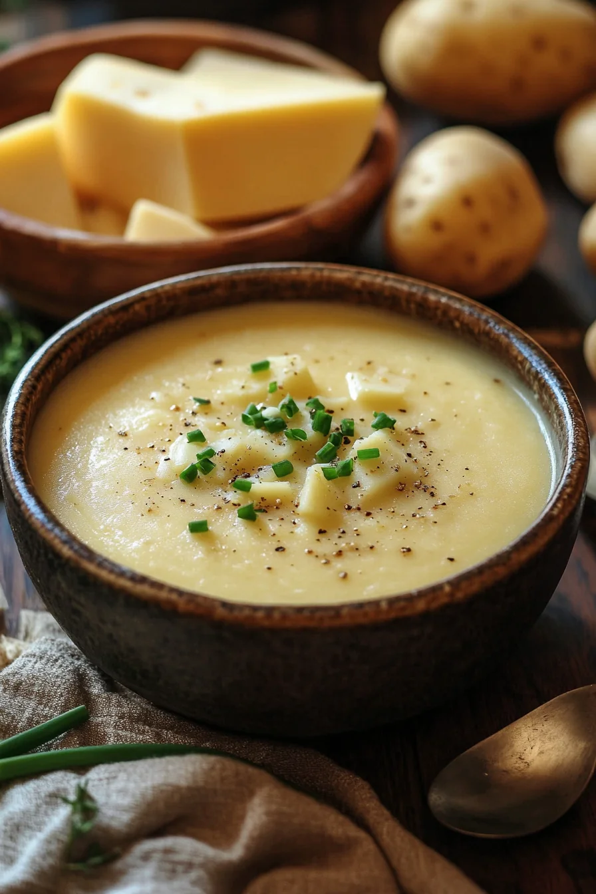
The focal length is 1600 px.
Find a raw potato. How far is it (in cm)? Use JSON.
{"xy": [465, 213], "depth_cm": 54.1}
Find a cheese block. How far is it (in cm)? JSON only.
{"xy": [209, 138], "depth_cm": 54.4}
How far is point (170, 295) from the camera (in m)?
0.461
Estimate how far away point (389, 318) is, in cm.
47.0
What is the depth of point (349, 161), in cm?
56.3
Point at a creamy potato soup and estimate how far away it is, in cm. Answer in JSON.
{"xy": [293, 454], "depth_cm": 42.4}
